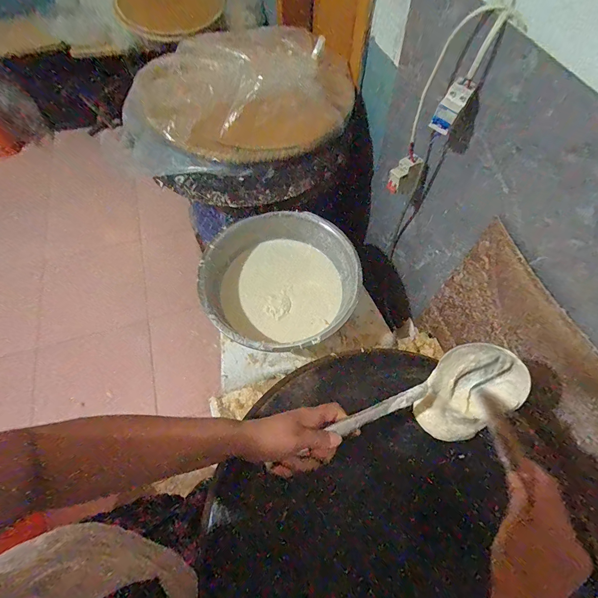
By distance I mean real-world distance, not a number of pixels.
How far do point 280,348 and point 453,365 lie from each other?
0.370 meters

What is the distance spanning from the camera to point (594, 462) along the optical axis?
19.49 inches

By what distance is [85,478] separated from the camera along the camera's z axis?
32.2 cm

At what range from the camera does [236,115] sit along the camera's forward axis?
76.7cm

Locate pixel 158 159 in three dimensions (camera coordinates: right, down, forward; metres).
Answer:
(-0.345, -0.341, 0.786)

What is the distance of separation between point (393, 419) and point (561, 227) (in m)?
0.377

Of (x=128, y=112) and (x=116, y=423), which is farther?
(x=128, y=112)

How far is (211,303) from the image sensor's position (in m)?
0.785

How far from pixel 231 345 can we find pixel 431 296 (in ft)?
1.772

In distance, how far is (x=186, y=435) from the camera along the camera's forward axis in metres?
0.365

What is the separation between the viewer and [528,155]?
1.599 feet

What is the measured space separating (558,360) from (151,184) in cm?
94.1

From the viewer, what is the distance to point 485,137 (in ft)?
1.775

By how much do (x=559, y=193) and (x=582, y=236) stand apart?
0.231 ft

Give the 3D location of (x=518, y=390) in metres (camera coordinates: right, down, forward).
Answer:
(0.282, 0.117, 0.410)

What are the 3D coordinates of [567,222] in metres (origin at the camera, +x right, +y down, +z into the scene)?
(0.381, -0.109, 0.455)

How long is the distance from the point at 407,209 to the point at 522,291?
0.382 m

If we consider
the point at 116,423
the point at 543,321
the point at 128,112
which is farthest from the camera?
the point at 128,112

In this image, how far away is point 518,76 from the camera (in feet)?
1.497

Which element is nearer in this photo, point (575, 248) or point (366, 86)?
point (575, 248)

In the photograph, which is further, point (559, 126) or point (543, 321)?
point (543, 321)

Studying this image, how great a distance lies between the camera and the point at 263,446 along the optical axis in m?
0.382

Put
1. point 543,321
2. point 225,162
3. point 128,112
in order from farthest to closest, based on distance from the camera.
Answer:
1. point 225,162
2. point 128,112
3. point 543,321
